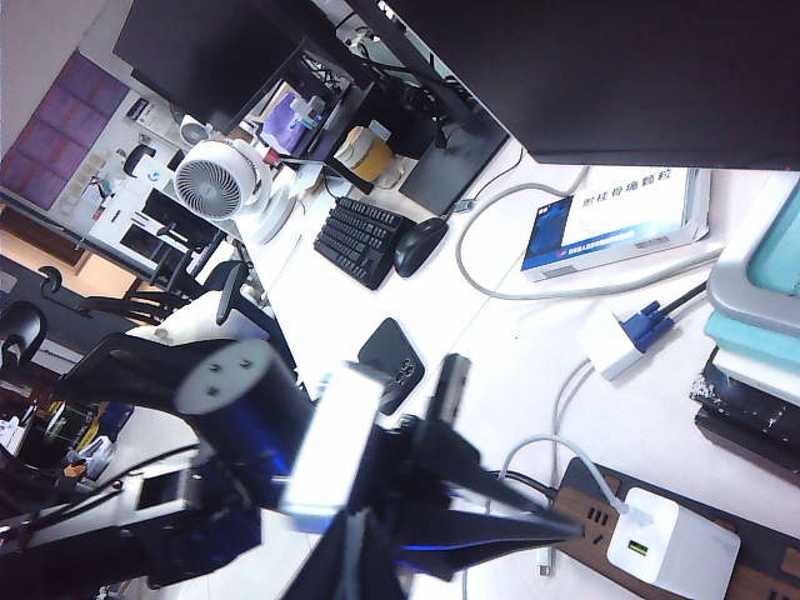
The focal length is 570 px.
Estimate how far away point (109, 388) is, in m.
1.753
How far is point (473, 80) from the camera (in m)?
0.377
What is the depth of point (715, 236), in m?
0.503
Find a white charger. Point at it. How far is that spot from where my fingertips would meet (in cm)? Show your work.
Where the fingertips would meet: pixel (354, 519), depth ~ 9.6 cm
White charger: pixel (676, 550), depth ~ 30.4 cm
Forward = object depth - fingertip depth = 30.4 - 9.6 = 20.8 cm
Right of the fingertips ~ 15.2 cm
Down from the fingertips ~ 9.7 cm
Straight-line distance = sqrt(forward**2 + right**2 + down**2) = sqrt(20.8**2 + 15.2**2 + 9.7**2) = 27.5 cm
